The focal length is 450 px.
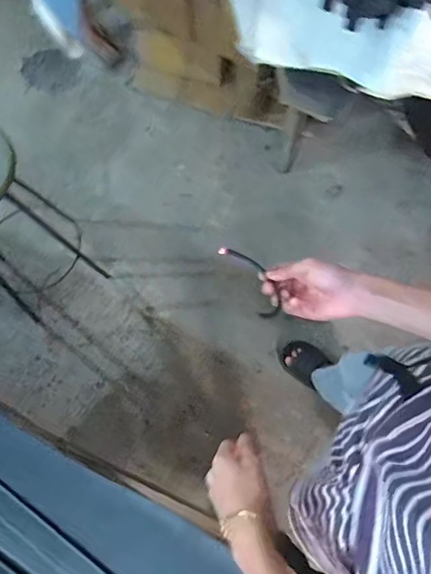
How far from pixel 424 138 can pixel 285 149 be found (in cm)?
60.5

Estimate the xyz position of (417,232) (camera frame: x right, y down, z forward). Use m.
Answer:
(0.747, -0.202, 1.588)

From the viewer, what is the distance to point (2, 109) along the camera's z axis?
1959 millimetres

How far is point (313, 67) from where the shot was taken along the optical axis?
41.68 inches

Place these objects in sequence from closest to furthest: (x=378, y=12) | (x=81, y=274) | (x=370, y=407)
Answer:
1. (x=370, y=407)
2. (x=378, y=12)
3. (x=81, y=274)

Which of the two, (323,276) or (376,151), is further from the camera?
(376,151)

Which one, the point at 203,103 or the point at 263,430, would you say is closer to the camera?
the point at 263,430

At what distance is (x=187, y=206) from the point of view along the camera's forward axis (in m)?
1.731

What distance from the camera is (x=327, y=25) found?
100.0cm

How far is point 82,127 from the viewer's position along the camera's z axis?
1965 millimetres

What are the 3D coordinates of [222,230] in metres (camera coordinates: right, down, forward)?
(0.027, -0.205, 1.620)

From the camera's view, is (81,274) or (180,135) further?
(180,135)

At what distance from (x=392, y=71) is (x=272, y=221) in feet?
2.391

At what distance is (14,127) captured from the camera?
1.971 metres

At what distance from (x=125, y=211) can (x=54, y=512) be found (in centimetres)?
121.5

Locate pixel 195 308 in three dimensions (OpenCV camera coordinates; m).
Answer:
(-0.064, 0.073, 1.544)

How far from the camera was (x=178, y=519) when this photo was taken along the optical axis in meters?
0.630

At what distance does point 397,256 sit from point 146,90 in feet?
4.162

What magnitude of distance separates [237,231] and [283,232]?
0.544 ft

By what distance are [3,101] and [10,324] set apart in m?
0.997

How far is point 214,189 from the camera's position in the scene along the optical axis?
171.2cm

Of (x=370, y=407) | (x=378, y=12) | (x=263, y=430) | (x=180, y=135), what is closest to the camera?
(x=370, y=407)

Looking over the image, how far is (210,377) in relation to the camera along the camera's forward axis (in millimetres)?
1479
